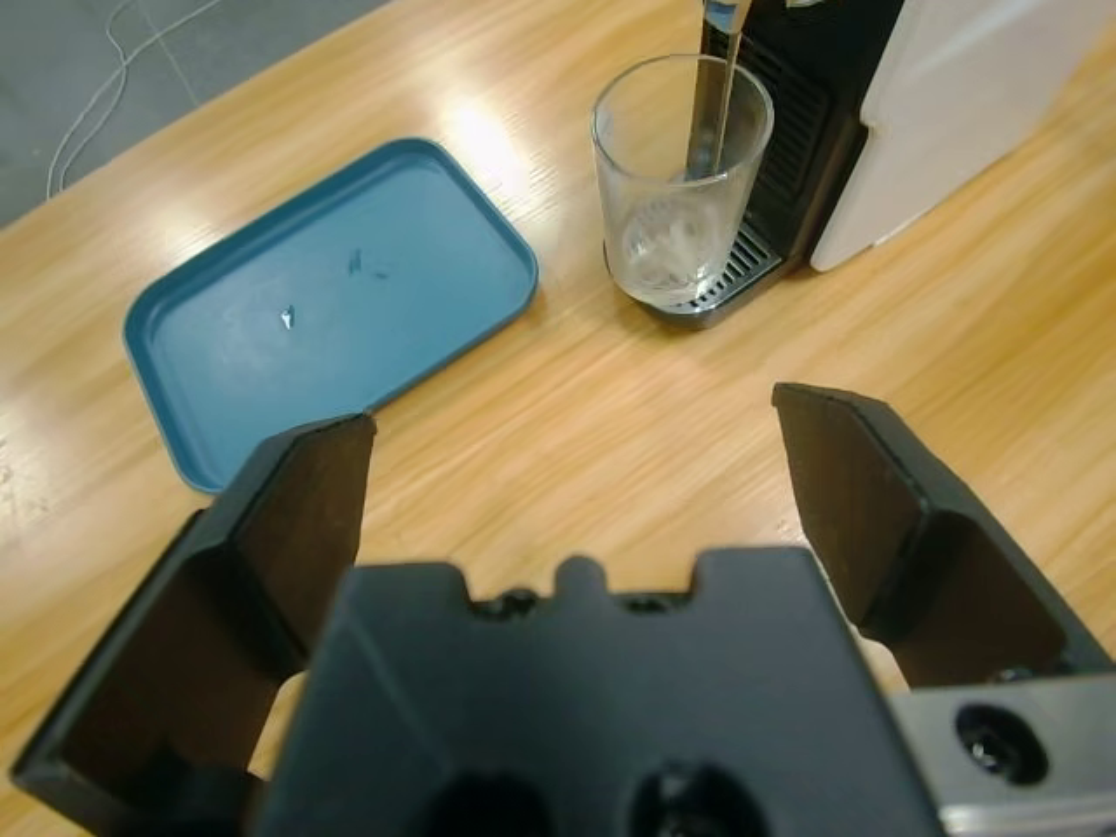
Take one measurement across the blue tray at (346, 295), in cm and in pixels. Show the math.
Actual size ≈ 24.0 cm
Edge pixels: (153, 410), (495, 208)
Size in pixels = √((495 - 153)² + (410 - 208)²) = 397 px
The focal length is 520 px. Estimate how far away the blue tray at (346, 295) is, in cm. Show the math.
Distance = focal length × actual size / size in pixels = 520 × 24.0 / 397 = 31.4 cm
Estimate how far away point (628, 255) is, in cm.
25.0
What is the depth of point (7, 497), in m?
0.305
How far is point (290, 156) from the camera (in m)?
0.376
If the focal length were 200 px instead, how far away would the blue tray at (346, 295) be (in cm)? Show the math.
Distance = focal length × actual size / size in pixels = 200 × 24.0 / 397 = 12.1 cm
